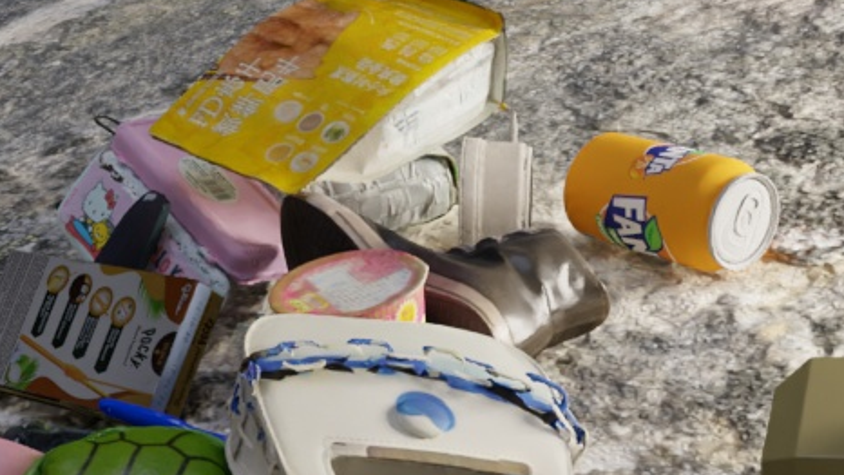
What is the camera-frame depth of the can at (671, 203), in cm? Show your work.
Edge pixels: (565, 178), (777, 230)
Actual size parallel to the image plane: about 15.5 cm
Size in the image = sqrt((777 - 565)^2 + (230 - 178)^2) = 218 px
Focal length: about 1660 px
Distance from the camera = focal length * actual size / size in the image = 1660 * 15.5 / 218 = 118.0 cm
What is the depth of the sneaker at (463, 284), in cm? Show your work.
Edge pixels: (282, 203), (609, 311)
Actual size parallel to the image plane: about 23.2 cm
Size in the image = sqrt((609 - 282)^2 + (311 - 203)^2) = 344 px
Distance from the camera = focal length * actual size / size in the image = 1660 * 23.2 / 344 = 112.0 cm
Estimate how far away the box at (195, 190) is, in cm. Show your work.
Edge pixels: (89, 163), (271, 280)
Actual size parallel to the image plane: about 16.4 cm
Size in the image = sqrt((271 - 89)^2 + (280 - 163)^2) = 216 px
Distance from the camera = focal length * actual size / size in the image = 1660 * 16.4 / 216 = 126.0 cm
